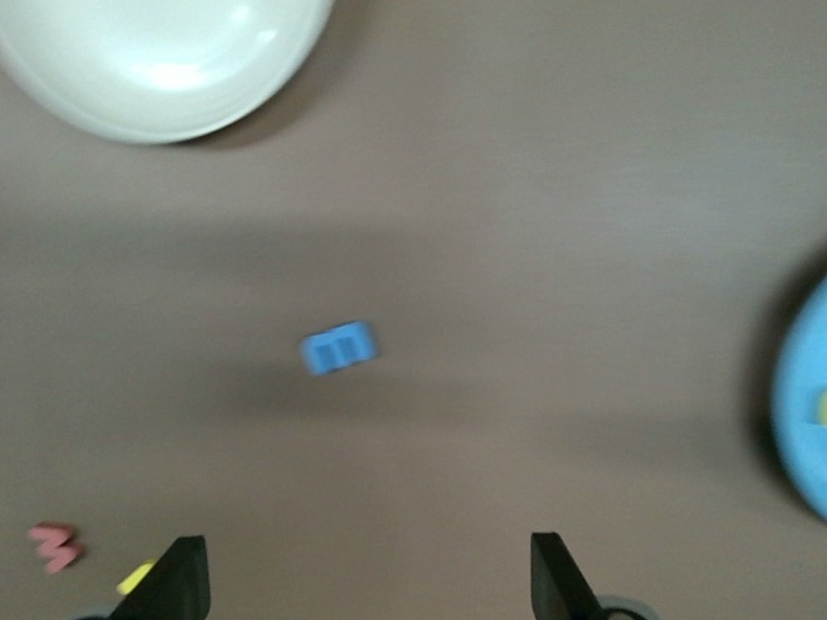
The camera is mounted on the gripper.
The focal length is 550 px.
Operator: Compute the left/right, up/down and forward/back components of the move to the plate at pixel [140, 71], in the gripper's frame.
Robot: Move 5.4 inches left, 7.6 inches up and 6.5 inches forward.
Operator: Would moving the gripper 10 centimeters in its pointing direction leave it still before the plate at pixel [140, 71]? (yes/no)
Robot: yes
